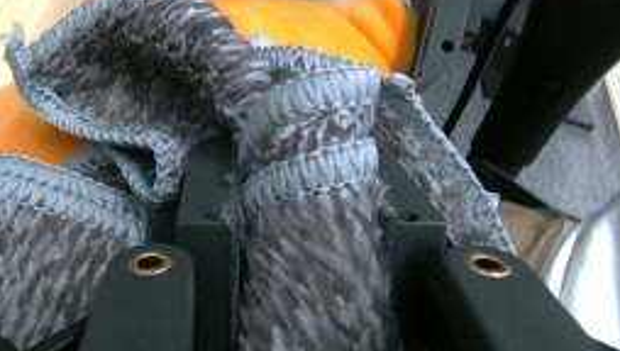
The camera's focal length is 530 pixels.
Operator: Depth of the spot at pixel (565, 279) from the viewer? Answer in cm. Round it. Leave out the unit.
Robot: 34
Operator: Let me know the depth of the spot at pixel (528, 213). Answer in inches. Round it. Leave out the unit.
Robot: 16
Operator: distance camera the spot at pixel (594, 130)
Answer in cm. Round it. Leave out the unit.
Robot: 143
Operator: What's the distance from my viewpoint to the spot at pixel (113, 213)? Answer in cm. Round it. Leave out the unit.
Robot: 9
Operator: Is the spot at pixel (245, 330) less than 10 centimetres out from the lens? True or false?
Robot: true
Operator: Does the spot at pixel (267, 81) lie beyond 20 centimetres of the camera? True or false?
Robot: false
